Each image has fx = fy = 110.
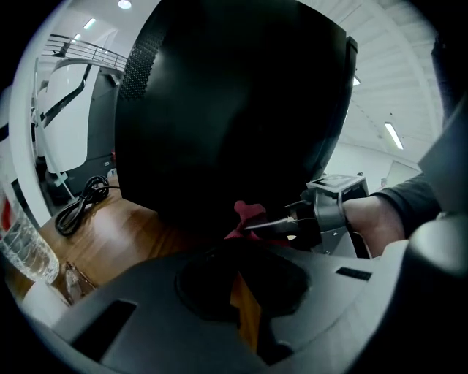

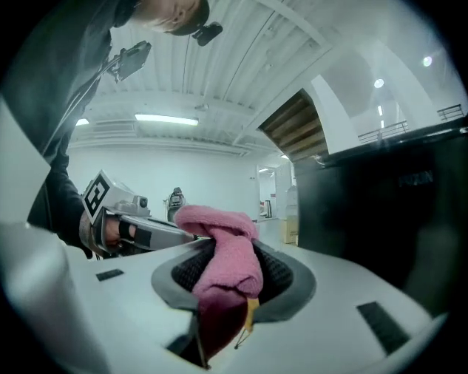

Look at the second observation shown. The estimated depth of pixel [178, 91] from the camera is 1486 millimetres.
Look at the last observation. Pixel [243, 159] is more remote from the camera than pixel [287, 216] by 1897 millimetres.
